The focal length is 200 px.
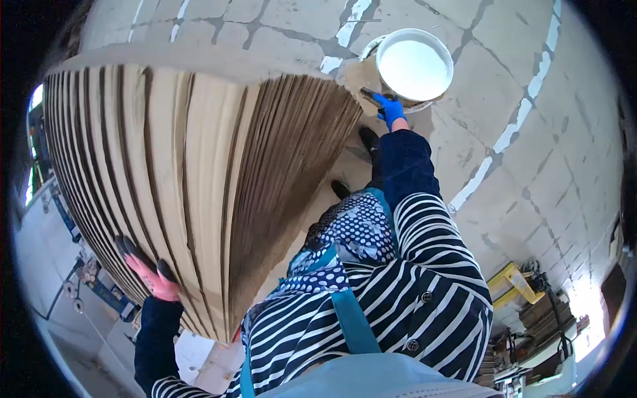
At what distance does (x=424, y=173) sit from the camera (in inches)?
14.14

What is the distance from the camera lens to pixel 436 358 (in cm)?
12.6

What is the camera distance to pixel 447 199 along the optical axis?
1.129 metres

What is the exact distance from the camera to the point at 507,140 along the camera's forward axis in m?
0.781

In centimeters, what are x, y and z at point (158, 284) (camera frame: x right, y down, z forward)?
(-30.3, 14.8, 25.7)

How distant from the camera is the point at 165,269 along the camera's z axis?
262 mm

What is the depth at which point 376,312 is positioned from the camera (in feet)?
0.629

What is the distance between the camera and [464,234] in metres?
1.245

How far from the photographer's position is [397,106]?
0.514 m

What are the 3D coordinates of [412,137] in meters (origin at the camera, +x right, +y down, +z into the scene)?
(0.190, -0.142, 0.397)

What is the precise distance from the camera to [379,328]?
6.78 inches
